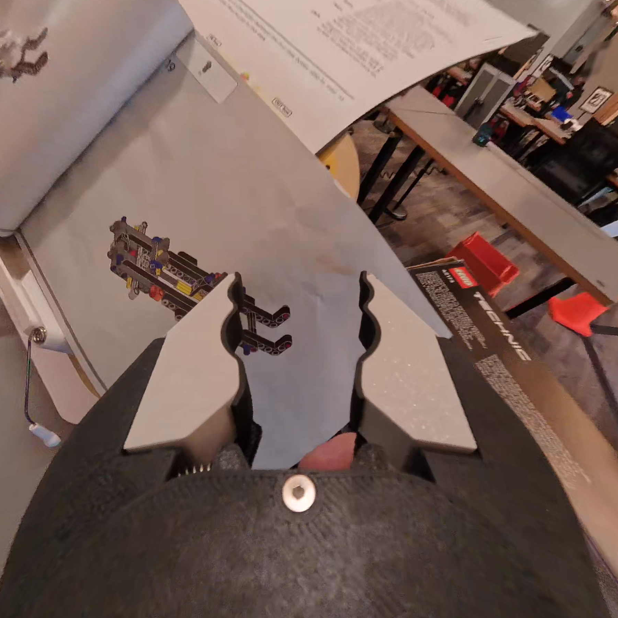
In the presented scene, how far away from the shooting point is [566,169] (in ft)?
8.48

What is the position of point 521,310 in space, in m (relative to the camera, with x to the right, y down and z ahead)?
(1.128, 0.003, 1.510)

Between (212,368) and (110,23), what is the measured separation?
218mm

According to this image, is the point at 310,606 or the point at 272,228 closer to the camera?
the point at 310,606

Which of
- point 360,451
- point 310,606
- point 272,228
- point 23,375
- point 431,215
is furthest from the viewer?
point 431,215

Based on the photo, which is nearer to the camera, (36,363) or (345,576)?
(345,576)

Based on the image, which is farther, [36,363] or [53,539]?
[36,363]

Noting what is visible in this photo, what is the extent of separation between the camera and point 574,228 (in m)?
1.33

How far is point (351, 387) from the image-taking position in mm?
168

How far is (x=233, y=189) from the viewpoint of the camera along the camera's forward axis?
158mm

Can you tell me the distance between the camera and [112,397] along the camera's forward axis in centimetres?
7.0

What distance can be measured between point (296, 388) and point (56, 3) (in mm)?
290

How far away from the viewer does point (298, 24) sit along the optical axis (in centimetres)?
17.7

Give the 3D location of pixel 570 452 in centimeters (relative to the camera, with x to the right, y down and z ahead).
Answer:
(15.2, 8.3, 16.9)

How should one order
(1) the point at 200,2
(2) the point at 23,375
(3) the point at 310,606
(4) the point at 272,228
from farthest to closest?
(2) the point at 23,375 → (1) the point at 200,2 → (4) the point at 272,228 → (3) the point at 310,606

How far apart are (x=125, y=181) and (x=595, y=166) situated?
3628 millimetres

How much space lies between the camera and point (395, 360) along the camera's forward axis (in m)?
0.08

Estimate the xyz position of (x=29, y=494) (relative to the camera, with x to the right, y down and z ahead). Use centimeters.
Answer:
(-25.9, 17.1, 25.5)

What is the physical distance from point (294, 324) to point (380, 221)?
7.312 feet

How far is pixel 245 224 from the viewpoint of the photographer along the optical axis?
15.6 cm

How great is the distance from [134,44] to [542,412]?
0.33 meters

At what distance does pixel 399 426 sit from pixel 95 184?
0.748 ft

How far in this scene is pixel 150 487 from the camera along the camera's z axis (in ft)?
0.18
